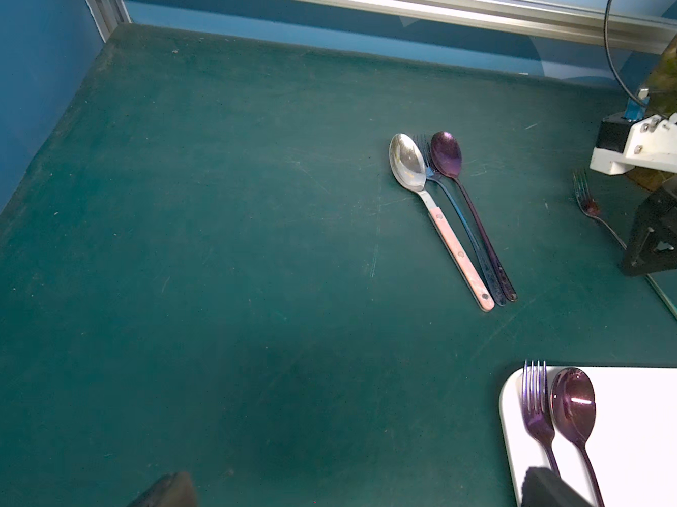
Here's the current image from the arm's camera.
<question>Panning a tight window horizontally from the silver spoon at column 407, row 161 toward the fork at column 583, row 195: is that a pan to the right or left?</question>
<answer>right</answer>
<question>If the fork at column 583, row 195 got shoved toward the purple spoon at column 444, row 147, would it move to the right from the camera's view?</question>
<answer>no</answer>
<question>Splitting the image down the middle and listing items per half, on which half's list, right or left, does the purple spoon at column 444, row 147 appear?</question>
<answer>right</answer>
